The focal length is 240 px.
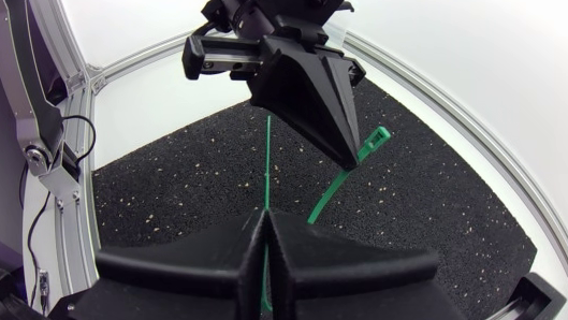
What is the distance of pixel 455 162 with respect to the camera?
0.362 m

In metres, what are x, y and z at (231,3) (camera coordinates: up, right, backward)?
(0.142, -0.046, -0.186)

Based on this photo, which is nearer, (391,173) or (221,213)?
(221,213)

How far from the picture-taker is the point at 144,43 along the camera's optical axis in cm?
57.0

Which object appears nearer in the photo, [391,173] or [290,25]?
[290,25]

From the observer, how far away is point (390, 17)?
1.601 ft

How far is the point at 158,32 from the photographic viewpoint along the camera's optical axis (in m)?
0.574

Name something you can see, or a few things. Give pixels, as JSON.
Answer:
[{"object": "thin green strip", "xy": [267, 172]}]

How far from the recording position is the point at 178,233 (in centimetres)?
29.1

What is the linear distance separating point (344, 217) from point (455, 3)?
0.471 metres

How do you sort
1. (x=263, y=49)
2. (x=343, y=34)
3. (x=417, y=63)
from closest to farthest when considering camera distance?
(x=263, y=49) → (x=343, y=34) → (x=417, y=63)

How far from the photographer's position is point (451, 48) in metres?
0.393

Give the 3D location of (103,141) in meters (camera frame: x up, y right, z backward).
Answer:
(0.035, -0.368, -0.400)

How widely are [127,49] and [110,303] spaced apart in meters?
0.750

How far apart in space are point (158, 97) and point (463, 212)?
0.636 meters

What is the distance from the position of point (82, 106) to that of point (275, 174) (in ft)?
1.605

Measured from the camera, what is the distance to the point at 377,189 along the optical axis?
335 mm

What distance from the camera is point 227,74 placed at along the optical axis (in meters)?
0.530
